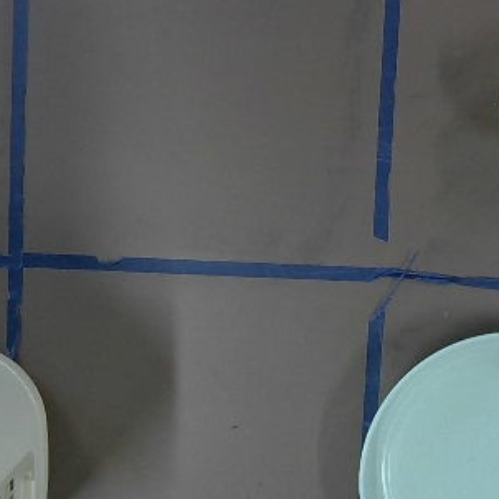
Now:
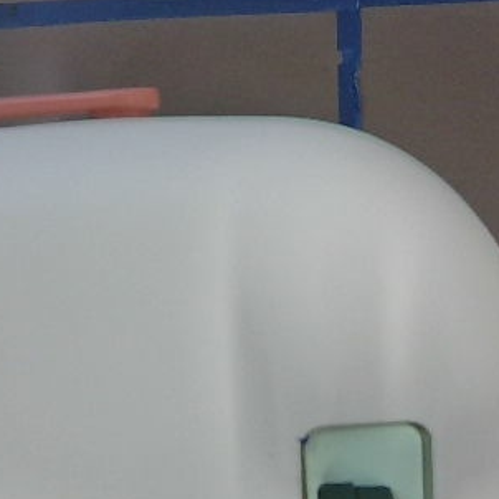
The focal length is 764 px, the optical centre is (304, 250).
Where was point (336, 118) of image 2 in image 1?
[4, 334]
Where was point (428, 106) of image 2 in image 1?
[62, 329]
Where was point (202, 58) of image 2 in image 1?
out of view
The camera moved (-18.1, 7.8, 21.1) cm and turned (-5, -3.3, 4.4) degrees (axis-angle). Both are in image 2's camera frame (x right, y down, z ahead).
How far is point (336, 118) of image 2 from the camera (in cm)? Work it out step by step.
In image 1: (4, 334)
Lens distortion: small
Corrected for the turn = (4, 334) rotated by (5, 3.3, -4.4) degrees = (60, 286)
Shift in x = 60 - 336 = -276 px
Pixels from centre = 60 - 304 = -244 px
Depth = (focal length * move right - pixels from centre * move ahead) / shift = (764 * (-18.1) - (-244) * 21.1) / (-276) = (-13828.4 - (-5148.4)) / (-276) = -8680 / (-276) = 31.4 cm
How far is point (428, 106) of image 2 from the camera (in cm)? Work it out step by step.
In image 1: (62, 329)
Lens distortion: small
Corrected for the turn = (62, 329) rotated by (5, 3.3, -4.4) degrees = (115, 278)
Shift in x = 115 - 428 = -313 px
Pixels from centre = 115 - 304 = -189 px
Depth = (focal length * move right - pixels from centre * move ahead) / shift = (764 * (-18.1) - (-189) * 21.1) / (-313) = (-13828.4 - (-3987.9)) / (-313) = -9840.5 / (-313) = 31.4 cm
